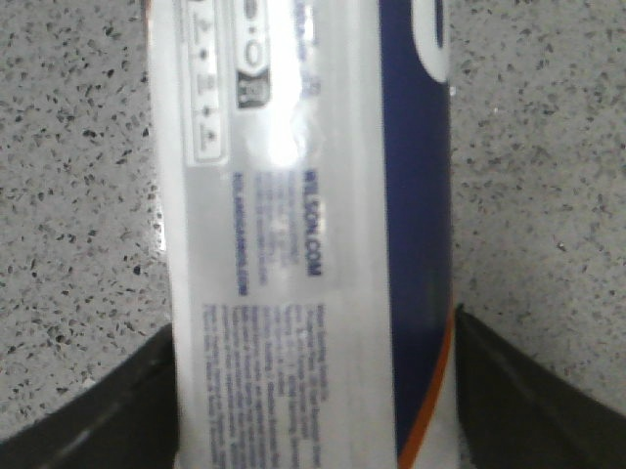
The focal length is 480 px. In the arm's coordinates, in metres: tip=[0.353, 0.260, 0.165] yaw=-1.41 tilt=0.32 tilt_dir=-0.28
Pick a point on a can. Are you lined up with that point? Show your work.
Can: at (300, 109)
Where the gripper would land: (322, 355)
Offset right in the picture ≈ -0.008 m
Offset up in the picture ≈ 0.052 m
Picture right, in the arm's axes = (cos(yaw), sin(yaw)) = (cos(-1.41), sin(-1.41)) = (0.160, -0.987)
Picture up, in the arm's axes = (-sin(yaw), cos(yaw)) = (0.987, 0.160)
Move = offset right × picture right + offset up × picture up = -0.008 × (0.160, -0.987) + 0.052 × (0.987, 0.160) = (0.050, 0.016) m
Goal = tip + move = (0.353, 0.260) + (0.050, 0.016) = (0.403, 0.276) m
Distance to move = √(0.050² + 0.016²) = 0.052 m
Lined up (within 0.02 m)? 0.052 ≥ 0.02, so no
